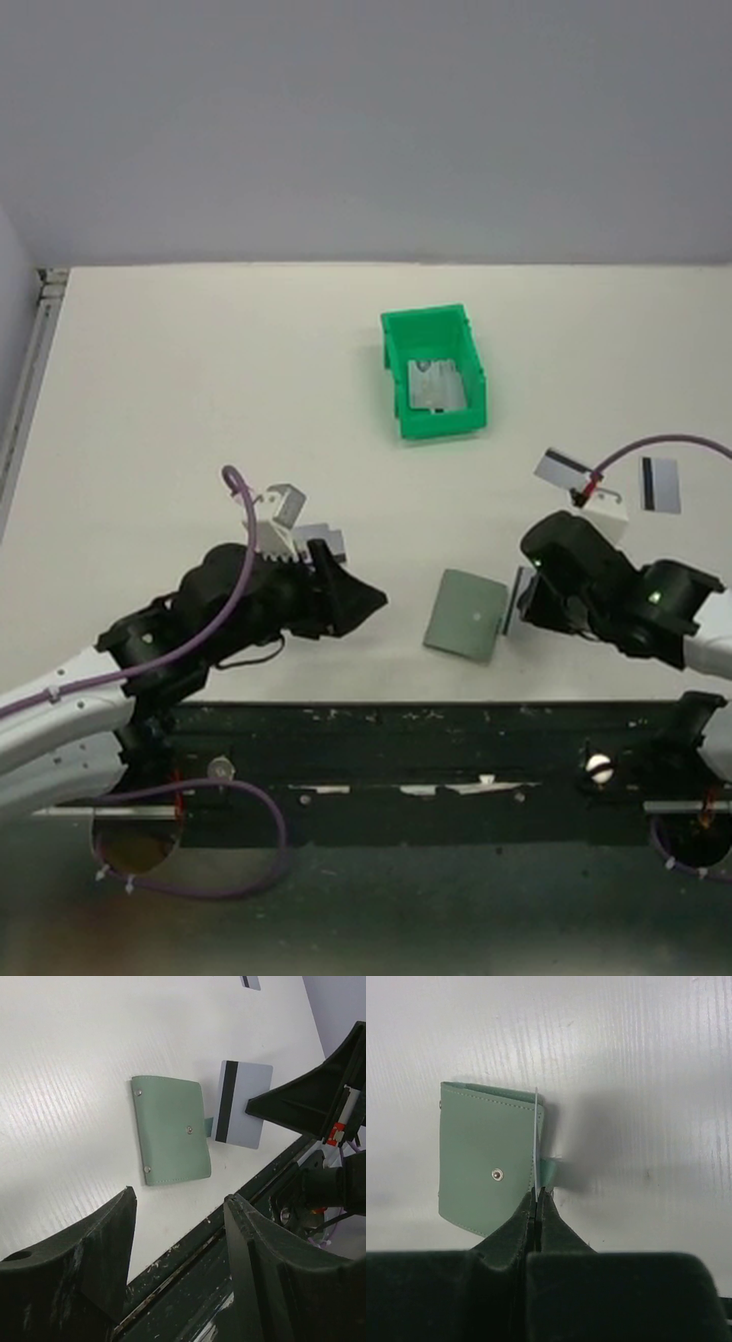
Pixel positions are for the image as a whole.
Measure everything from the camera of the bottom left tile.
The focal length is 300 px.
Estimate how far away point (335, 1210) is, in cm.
54.2
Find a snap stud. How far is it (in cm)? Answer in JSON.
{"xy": [190, 1130], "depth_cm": 30.2}
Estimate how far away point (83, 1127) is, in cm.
24.5
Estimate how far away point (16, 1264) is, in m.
0.06
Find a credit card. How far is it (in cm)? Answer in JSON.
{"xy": [242, 1104], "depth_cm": 30.4}
